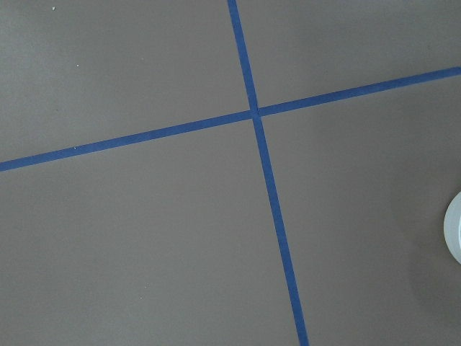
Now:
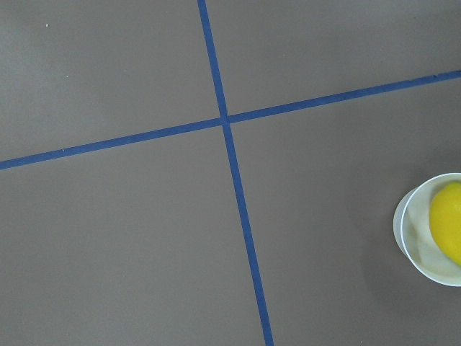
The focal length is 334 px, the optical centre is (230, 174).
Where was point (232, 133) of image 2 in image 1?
[263, 127]
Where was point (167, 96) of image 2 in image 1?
[190, 86]
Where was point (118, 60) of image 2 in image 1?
[134, 46]
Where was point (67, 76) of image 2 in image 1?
[77, 65]
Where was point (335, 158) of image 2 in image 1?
[379, 154]
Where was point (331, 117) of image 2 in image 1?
[374, 108]
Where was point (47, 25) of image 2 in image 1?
[53, 8]
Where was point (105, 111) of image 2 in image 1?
[121, 104]
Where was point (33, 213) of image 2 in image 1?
[43, 219]
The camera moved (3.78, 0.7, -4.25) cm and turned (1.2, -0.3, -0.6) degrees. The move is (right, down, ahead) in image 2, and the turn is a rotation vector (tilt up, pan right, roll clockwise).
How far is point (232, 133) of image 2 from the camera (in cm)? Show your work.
Match in image 1: (263, 127)
Lens distortion: small
Without the rotation = (263, 127) rotated by (-1.2, 0.3, 0.6) degrees = (265, 134)
Shift in x = 265 − 232 = 33 px
Pixels from centre = 265 − 230 = 35 px
Depth = (focal length × move right − pixels from centre × move ahead) ÷ shift = (334 × 3.78 − 35 × (-4.25)) ÷ 33 = (1262.52 − (-148.75)) ÷ 33 = 1411.27 ÷ 33 = 42.8 cm
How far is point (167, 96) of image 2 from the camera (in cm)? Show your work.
Match in image 1: (190, 86)
Lens distortion: small
Without the rotation = (190, 86) rotated by (-1.2, 0.3, 0.6) degrees = (193, 93)
Shift in x = 193 − 167 = 26 px
Pixels from centre = 193 − 230 = -37 px
Depth = (focal length × move right − pixels from centre × move ahead) ÷ shift = (334 × 3.78 − (-37) × (-4.25)) ÷ 26 = (1262.52 − 157.25) ÷ 26 = 1105.27 ÷ 26 = 42.5 cm
